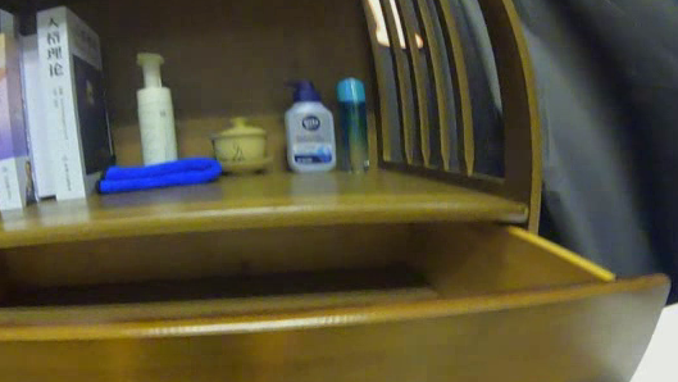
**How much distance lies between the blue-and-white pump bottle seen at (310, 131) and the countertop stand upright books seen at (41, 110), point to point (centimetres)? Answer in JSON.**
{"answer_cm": 32}

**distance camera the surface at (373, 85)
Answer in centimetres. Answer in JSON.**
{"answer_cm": 64}

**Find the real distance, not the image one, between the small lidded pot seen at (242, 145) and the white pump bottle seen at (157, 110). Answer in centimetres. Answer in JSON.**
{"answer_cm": 12}

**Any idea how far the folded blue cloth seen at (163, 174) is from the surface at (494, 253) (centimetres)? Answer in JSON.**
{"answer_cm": 34}

